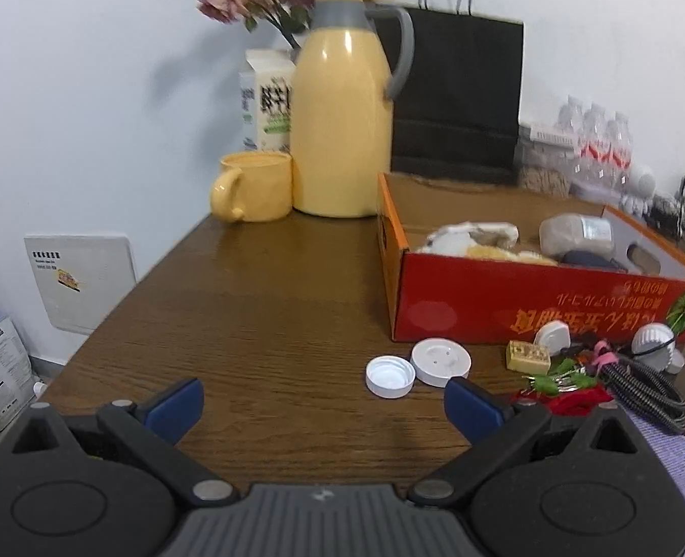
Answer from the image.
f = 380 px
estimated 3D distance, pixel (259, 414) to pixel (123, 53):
32 in
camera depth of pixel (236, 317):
11 in
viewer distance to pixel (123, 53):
24 in
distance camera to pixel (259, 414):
8 in
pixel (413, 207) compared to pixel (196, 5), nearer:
pixel (413, 207)
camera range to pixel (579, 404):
6 in
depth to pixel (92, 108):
26 in
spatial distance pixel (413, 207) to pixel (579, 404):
13 in
